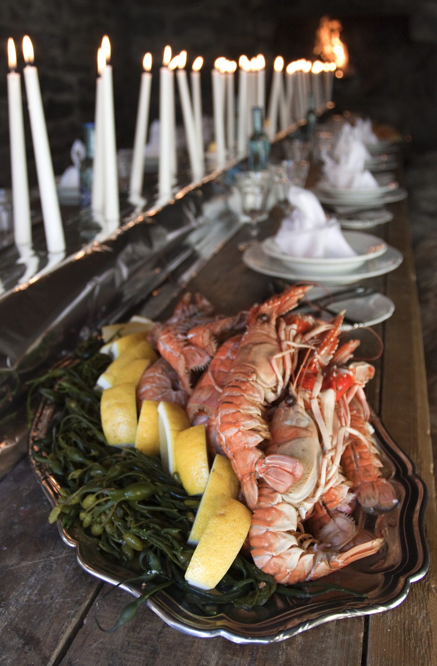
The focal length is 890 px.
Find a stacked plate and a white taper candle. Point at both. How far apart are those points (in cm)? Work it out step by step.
Stacked plate: pixel (325, 267), depth: about 149.8 cm
White taper candle: pixel (43, 155), depth: about 135.0 cm
Offset across the image: about 47.4 cm
Depth offset = 149.8 - 135.0 = 14.8 cm
Total distance = sqrt(offset across the image^2 + depth offset^2) = sqrt(47.4^2 + 14.8^2) = 49.7 cm
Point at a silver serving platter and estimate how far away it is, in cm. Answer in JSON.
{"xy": [286, 611], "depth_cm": 94.6}
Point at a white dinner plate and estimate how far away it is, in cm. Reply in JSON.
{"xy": [348, 278], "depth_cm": 147.6}
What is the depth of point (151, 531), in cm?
100.9
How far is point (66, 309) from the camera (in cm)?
134.4
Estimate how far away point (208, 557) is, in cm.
96.4
